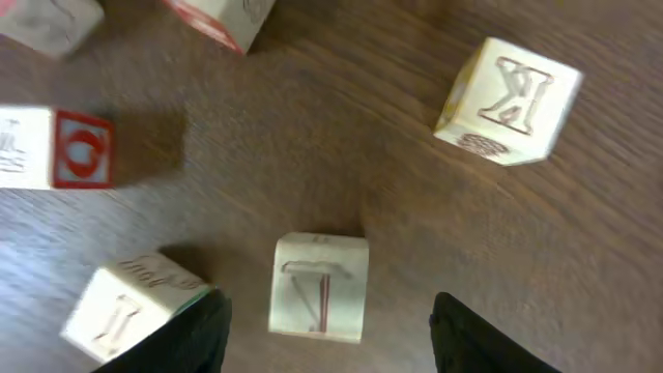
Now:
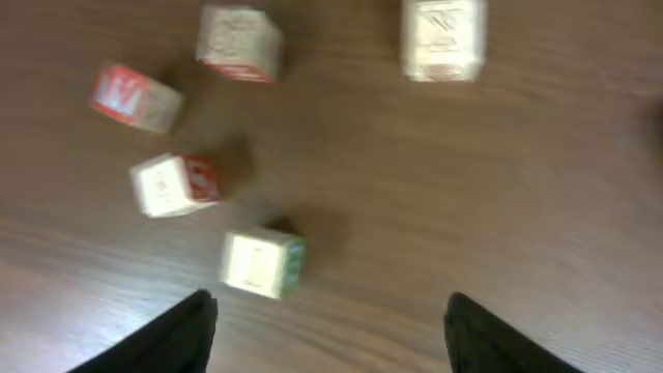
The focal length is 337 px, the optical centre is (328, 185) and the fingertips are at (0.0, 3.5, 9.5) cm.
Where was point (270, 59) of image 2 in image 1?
[252, 20]
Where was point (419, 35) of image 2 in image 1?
[476, 85]
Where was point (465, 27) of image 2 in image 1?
[547, 105]
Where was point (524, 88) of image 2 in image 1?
[564, 203]
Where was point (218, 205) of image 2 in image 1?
[101, 194]
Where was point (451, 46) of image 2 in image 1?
[517, 122]
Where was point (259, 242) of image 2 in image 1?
[131, 290]
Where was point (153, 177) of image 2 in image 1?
[1, 125]
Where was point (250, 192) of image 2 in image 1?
[157, 194]
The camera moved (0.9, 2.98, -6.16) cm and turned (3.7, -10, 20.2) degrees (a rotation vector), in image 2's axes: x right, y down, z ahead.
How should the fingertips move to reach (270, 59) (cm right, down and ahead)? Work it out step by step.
In image 1: (252, 20)
Lens distortion: small
Corrected for the turn = (252, 20) rotated by (-3.7, 10, -20.2) degrees = (267, 75)
Disparity in y = 75 - 59 = 16 px
Pixels from centre = 75 - 185 = -110 px
Depth = (focal length * move down - pixels from centre * move ahead) / disparity = (337 * 2.98 - (-110) * (-6.16)) / 16 = (1004.26 - 677.6) / 16 = 326.66 / 16 = 20.4 cm
Right of the camera = (x - centre x) * depth / focal length = (270 - 328) * 20.4 / 337 = -3.5 cm
Down from the camera = (y - centre y) * depth / focal length = (59 - 185) * 20.4 / 337 = -7.6 cm
From the fingertips = (right, down, depth) - fingertips = (-3.5, -7.6, 20.4) - (0.0, 3.5, 9.5) = (-3.5, -11.1, 10.9) cm
Between the fingers? no
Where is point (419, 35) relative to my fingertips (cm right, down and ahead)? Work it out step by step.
In image 1: (476, 85)
Lens distortion: small
Corrected for the turn = (476, 85) rotated by (-3.7, 10, -20.2) degrees = (502, 42)
Disparity in x = 502 - 419 = 83 px
Pixels from centre = 502 - 328 = 174 px
Depth = (focal length * move right - pixels from centre * move ahead) / disparity = (337 * 0.9 - 174 * (-6.16)) / 83 = (303.3 - (-1071.84)) / 83 = 1375.14 / 83 = 16.6 cm
Right of the camera = (x - centre x) * depth / focal length = (419 - 328) * 16.6 / 337 = 4.5 cm
Down from the camera = (y - centre y) * depth / focal length = (35 - 185) * 16.6 / 337 = -7.4 cm
From the fingertips = (right, down, depth) - fingertips = (4.5, -7.4, 16.6) - (0.0, 3.5, 9.5) = (4.5, -10.9, 7.1) cm
Between the fingers? no
